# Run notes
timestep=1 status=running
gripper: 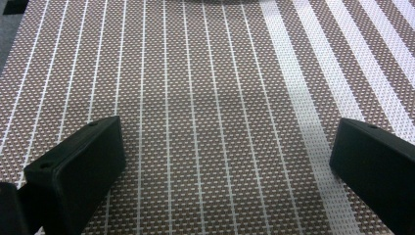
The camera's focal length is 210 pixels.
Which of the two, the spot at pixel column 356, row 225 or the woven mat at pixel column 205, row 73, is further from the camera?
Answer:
Looks like the woven mat at pixel column 205, row 73.
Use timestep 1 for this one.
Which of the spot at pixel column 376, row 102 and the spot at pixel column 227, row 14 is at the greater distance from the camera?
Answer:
The spot at pixel column 227, row 14, it's more distant.
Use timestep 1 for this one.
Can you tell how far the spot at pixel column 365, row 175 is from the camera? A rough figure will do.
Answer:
Looks like 69 mm.
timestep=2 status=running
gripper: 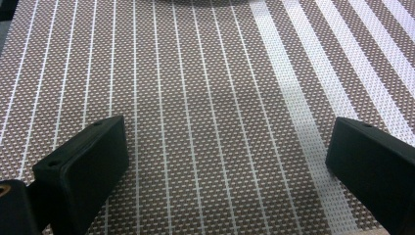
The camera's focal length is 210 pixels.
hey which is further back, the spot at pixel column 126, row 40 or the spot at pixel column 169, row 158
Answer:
the spot at pixel column 126, row 40
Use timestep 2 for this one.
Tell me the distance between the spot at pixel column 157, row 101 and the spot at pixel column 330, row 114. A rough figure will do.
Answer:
I get 88 mm.
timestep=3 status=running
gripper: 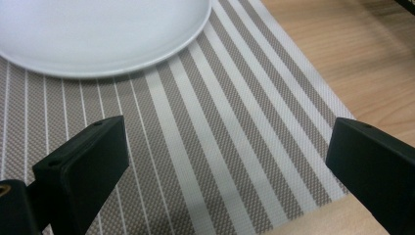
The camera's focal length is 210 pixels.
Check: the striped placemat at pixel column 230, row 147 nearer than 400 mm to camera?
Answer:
yes
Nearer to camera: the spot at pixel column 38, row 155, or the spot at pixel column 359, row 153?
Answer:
I'd say the spot at pixel column 359, row 153.
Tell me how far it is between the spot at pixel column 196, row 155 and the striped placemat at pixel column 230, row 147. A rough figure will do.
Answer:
It comes to 25 mm.
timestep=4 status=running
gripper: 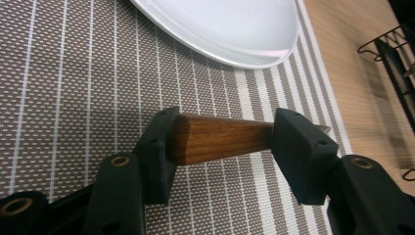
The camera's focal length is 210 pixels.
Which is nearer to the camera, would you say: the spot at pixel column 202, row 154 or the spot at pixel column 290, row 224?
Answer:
The spot at pixel column 202, row 154 is closer to the camera.
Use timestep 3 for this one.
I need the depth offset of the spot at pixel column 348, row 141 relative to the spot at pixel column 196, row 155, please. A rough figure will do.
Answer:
Roughly -72 mm.
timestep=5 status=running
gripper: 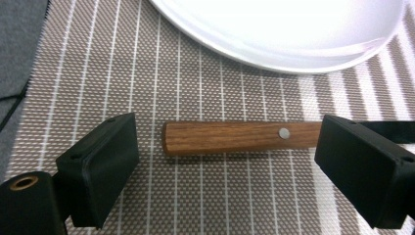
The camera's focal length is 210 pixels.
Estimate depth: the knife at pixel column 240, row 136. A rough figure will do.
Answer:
105 mm from the camera.
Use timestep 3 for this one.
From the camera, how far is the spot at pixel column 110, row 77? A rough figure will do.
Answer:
175 mm, roughly.
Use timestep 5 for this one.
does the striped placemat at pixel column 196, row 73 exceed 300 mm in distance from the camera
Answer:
no
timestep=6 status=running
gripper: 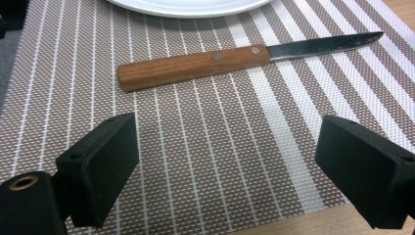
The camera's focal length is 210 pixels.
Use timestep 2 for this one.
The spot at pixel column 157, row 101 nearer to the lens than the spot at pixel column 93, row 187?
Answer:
no
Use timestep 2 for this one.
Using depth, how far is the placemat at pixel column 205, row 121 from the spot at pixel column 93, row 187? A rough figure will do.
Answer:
Straight line: 55 mm.
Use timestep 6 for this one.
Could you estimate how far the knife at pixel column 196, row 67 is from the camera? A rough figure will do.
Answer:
It's 131 mm away.
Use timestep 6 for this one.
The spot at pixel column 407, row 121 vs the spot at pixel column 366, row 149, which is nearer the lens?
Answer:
The spot at pixel column 366, row 149, I think.
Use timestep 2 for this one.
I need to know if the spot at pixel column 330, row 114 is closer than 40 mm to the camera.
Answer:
no
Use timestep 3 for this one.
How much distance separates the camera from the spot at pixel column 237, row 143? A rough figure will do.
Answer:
About 155 mm from the camera.
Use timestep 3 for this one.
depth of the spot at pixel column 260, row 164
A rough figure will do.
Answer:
I'd say 149 mm.
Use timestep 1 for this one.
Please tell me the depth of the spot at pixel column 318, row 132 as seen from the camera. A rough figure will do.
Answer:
Close to 101 mm.
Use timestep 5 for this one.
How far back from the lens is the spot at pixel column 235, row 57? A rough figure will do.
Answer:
112 mm, roughly.
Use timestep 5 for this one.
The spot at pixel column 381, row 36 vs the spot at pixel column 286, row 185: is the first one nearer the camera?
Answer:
no
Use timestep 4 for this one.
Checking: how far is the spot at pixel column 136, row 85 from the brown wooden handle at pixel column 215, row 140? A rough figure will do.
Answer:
Approximately 66 mm.
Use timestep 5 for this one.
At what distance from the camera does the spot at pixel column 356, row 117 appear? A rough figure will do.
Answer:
Roughly 135 mm from the viewpoint.
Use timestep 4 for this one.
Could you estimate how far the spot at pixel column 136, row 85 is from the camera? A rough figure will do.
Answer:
I'd say 123 mm.
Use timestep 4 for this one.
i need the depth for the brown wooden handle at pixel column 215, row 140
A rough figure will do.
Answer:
About 82 mm.
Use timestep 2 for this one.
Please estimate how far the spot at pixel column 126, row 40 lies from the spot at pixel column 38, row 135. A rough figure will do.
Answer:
It's about 69 mm.
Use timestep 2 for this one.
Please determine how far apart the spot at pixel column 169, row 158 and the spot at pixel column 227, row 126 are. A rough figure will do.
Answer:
About 31 mm, straight-line.
